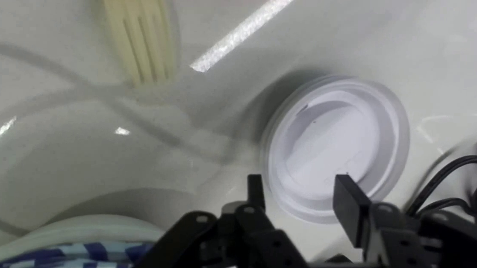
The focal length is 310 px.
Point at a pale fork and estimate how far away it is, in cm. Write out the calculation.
Location: (143, 42)
Edge pixels: (115, 44), (173, 35)
Span in pixels = √((173 - 115)² + (44 - 35)²) = 59 px
Actual span ≈ 2.8 cm
Distance = focal length × actual span / span in pixels = 310 × 2.8 / 59 = 14.7 cm
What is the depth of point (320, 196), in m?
0.232
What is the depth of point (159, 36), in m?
0.153
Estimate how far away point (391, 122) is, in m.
0.212
